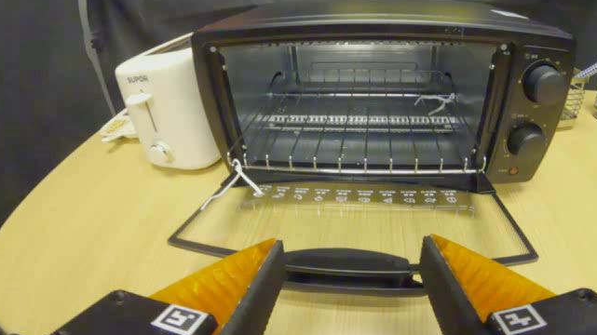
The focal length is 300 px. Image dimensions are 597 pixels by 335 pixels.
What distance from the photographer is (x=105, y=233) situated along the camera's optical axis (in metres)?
0.31

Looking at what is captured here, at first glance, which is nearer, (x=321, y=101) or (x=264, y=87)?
(x=264, y=87)

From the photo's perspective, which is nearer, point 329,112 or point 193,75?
point 193,75

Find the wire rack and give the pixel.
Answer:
(358, 146)

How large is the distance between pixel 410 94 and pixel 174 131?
1.007ft

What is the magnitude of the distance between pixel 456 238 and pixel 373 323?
0.377ft

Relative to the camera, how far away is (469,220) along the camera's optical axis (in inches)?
9.91

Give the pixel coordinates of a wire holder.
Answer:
(576, 100)

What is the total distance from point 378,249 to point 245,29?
23.7 cm

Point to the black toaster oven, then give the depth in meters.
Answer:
(385, 95), 0.388 meters

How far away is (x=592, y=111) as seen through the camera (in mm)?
334

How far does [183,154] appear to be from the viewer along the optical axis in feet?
1.17

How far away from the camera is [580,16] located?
1.308ft

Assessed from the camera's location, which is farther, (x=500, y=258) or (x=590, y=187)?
(x=590, y=187)

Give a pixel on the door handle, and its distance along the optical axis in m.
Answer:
[352,267], 0.204 m

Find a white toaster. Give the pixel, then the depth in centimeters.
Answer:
(167, 108), 31.5 centimeters

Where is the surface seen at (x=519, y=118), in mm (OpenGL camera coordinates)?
(183, 43, -204)

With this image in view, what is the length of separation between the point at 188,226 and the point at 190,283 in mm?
212

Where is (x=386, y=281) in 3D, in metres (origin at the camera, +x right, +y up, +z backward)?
(0.059, -0.097, -0.202)

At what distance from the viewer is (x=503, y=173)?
0.802ft

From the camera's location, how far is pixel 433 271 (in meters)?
0.12

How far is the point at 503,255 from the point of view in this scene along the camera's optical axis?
211 mm
